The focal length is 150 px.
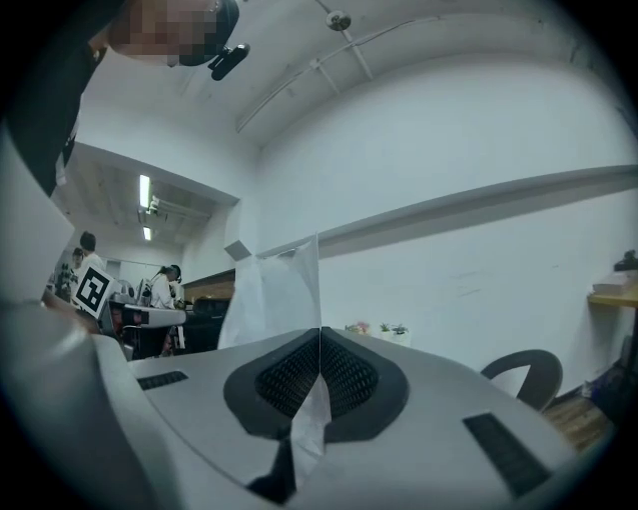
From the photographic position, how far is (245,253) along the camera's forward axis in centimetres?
150.9

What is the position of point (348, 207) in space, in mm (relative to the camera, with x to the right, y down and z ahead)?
(191, -313, 958)

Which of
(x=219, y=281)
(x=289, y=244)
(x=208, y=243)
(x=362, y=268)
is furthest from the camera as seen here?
(x=208, y=243)

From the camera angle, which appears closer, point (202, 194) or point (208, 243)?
point (202, 194)

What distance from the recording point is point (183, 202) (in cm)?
269.6

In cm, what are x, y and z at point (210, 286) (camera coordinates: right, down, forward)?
(-216.7, 63.6, 263.3)

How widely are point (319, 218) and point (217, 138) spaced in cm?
171.6

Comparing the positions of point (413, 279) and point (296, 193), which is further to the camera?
point (296, 193)

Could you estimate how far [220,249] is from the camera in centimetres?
224.1

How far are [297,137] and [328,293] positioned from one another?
1.678m

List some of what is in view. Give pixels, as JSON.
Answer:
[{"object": "sheet", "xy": [270, 292]}]

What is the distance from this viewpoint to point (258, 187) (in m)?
1.695

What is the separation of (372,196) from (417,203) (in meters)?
0.270

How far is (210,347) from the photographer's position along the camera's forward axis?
1.087 m

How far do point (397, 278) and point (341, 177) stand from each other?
79.7 centimetres

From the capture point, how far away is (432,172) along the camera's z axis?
0.672m

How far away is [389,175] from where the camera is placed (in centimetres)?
82.1

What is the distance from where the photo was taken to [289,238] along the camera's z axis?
1.227 meters
